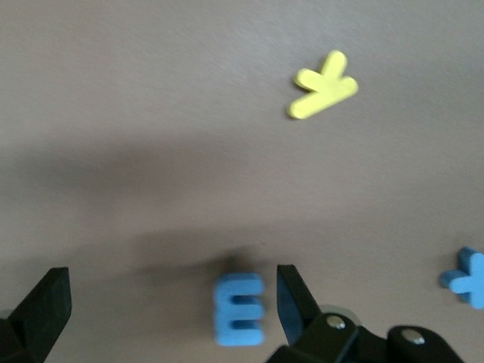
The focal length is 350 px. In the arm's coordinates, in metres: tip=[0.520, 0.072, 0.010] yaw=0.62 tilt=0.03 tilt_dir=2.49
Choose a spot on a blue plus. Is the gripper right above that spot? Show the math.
Blue plus: pixel (469, 277)
Spot straight below the gripper: (175, 259)
Gap right in the image ≈ 0.148 m
Gap up in the image ≈ -0.009 m
Image right, in the arm's axes = (cos(yaw), sin(yaw)) = (cos(0.62), sin(0.62)) = (0.814, 0.581)
Image up, in the arm's axes = (-sin(yaw), cos(yaw)) = (-0.581, 0.814)
Move = gap right * image right + gap up * image up = 0.148 * (0.814, 0.581) + (-0.009) * (-0.581, 0.814) = (0.126, 0.079) m
New position = tip + move = (0.520, 0.072) + (0.126, 0.079) = (0.646, 0.151) m
Length of the move = sqrt(0.126^2 + 0.079^2) = 0.149 m
Lined up (within 0.02 m)? 0.149 >= 0.02, so no
